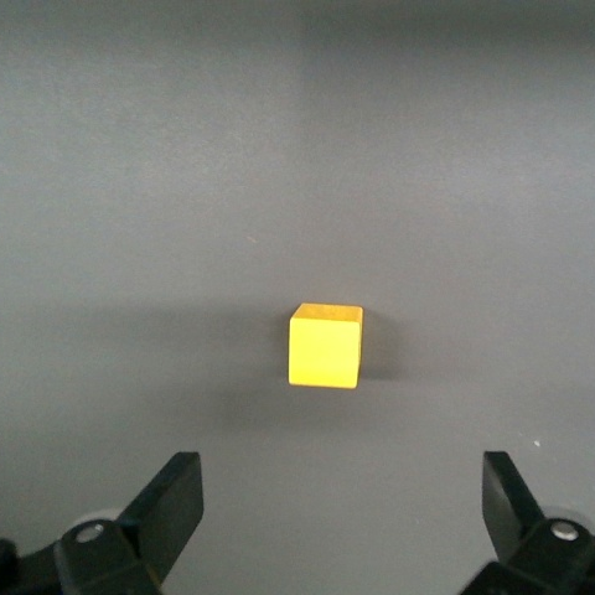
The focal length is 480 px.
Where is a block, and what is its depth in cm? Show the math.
Position in the image: (325, 346)
Edge pixels: (287, 343), (361, 348)
Size in the image = sqrt((361 - 287)**2 + (348 - 343)**2) = 74 px
True size ~ 5.0 cm
Depth = focal length * true size / size in the image = 480 * 5.0 / 74 = 32.4 cm
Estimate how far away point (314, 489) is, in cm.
40.9
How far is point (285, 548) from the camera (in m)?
0.421
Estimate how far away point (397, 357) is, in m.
0.385
